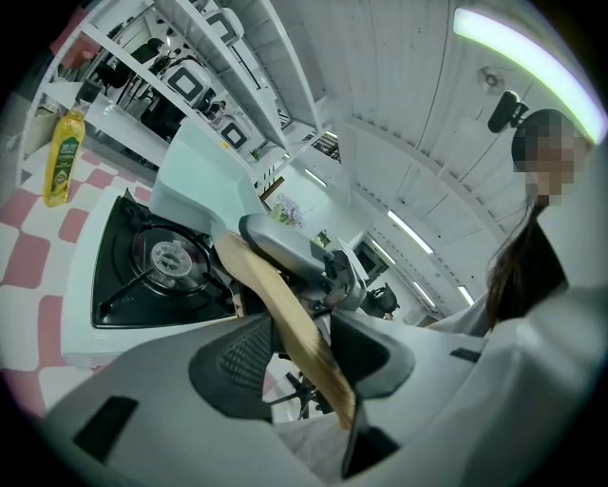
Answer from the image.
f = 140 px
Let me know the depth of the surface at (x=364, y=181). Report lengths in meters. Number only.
3.33

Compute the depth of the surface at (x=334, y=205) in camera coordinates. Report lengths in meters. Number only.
4.92

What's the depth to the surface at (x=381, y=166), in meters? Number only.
2.42

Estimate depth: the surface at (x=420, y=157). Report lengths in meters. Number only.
1.47

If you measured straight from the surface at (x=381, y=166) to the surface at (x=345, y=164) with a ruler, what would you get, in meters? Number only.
0.85

